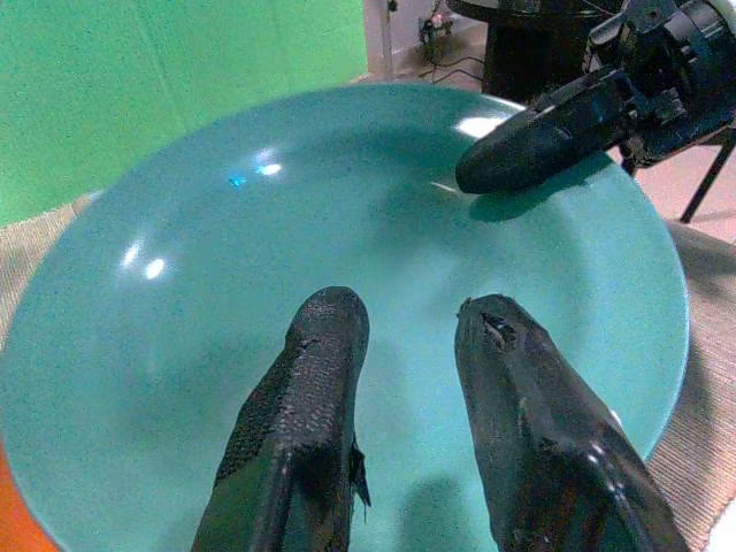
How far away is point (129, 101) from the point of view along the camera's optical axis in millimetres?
280

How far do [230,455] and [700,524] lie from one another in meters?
0.15

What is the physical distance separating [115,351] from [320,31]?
28.0cm

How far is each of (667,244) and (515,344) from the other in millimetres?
110

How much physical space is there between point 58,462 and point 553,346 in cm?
13.3

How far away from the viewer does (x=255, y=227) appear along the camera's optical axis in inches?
8.29

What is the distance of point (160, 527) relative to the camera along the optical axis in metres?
0.12

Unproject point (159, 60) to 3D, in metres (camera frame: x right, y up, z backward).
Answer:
(-0.128, 0.129, -0.280)

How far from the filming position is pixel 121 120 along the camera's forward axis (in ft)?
0.93

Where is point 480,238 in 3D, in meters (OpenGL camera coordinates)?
(0.045, 0.015, -0.195)

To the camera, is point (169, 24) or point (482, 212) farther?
point (169, 24)

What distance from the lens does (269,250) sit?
0.20m

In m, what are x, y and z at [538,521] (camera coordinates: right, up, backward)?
(0.023, -0.034, -0.064)

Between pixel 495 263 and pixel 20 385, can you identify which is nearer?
pixel 20 385

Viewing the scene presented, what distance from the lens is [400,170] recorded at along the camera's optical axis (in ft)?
0.73

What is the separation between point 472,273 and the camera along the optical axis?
18.6cm

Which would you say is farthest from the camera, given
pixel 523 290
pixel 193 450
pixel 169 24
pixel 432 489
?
pixel 169 24

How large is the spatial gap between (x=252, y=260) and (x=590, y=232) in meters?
0.14

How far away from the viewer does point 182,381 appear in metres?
0.16

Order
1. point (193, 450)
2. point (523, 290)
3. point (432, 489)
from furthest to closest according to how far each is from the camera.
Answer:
point (523, 290)
point (193, 450)
point (432, 489)

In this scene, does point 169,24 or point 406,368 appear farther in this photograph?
point 169,24

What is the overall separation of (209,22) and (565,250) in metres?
0.25

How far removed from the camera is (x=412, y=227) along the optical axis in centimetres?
20.6
